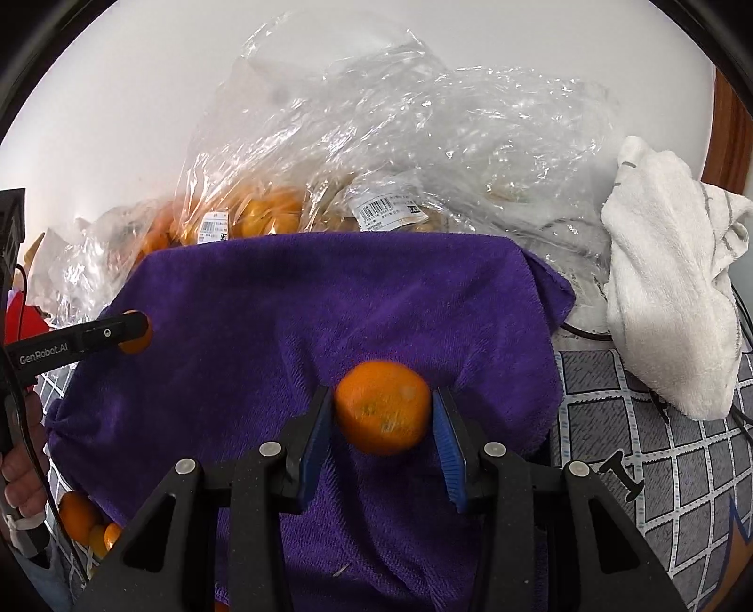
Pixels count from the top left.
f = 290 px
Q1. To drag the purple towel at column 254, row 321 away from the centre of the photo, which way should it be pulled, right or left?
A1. left

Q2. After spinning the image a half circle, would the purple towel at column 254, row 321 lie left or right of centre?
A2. right

